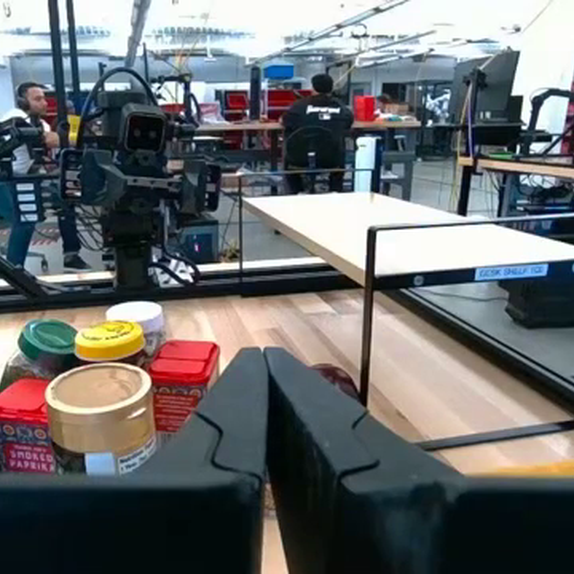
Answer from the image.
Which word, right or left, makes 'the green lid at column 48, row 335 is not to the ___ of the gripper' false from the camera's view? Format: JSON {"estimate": "left"}
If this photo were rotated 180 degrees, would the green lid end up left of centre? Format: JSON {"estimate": "no"}
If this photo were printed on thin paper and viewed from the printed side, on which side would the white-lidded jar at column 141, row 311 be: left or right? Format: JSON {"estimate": "left"}
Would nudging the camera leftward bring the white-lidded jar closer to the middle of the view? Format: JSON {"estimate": "yes"}
